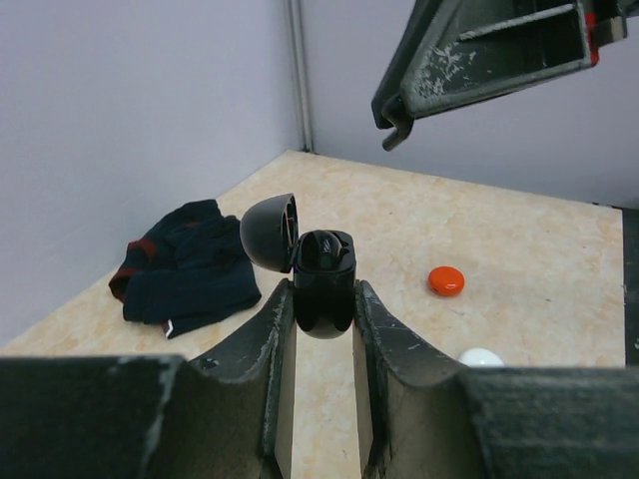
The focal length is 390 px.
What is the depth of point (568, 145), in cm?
71.4
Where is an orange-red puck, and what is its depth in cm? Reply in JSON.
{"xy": [446, 281], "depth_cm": 52.9}
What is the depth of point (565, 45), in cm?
15.4
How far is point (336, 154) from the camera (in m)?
1.00
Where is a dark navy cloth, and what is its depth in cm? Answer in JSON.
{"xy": [185, 276], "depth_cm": 53.6}
